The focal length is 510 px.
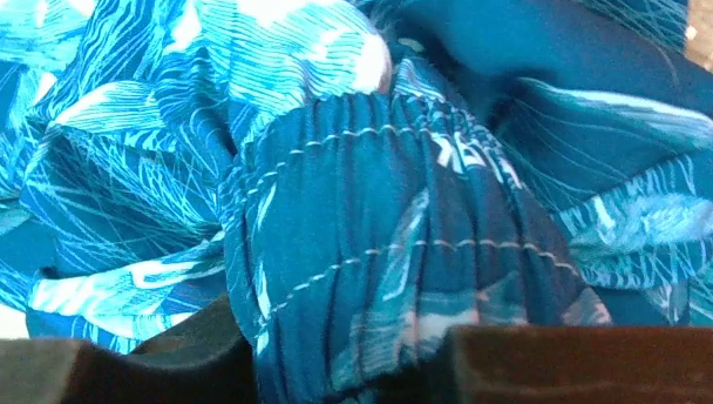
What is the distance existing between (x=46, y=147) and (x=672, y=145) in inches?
6.05

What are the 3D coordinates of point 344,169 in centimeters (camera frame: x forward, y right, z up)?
(7.4, -0.2, 0.5)

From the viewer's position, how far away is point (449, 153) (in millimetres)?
77

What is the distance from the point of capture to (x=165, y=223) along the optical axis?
0.131 m

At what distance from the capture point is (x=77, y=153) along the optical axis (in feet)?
0.415

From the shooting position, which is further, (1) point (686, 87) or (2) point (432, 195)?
(1) point (686, 87)

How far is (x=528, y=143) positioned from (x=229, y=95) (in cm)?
7.3

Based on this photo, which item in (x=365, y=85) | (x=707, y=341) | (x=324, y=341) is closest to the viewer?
(x=707, y=341)

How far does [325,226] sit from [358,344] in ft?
0.054

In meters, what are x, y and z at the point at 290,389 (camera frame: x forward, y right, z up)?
(0.065, -0.009, -0.024)

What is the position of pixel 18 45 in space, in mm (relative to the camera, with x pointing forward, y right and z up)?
(144, -97, 45)

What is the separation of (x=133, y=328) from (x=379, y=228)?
87 millimetres

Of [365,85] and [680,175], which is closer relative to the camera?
[365,85]

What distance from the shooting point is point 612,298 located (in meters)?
0.127

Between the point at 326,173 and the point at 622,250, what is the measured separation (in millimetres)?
87

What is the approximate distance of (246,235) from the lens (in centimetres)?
7.7

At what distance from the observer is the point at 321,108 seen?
82 mm

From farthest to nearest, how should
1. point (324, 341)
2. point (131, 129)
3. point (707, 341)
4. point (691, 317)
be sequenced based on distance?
point (691, 317) → point (131, 129) → point (324, 341) → point (707, 341)

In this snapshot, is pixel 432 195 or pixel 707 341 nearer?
pixel 707 341

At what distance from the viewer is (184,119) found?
0.112 metres

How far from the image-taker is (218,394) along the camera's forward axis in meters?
0.052

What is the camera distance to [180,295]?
124 millimetres
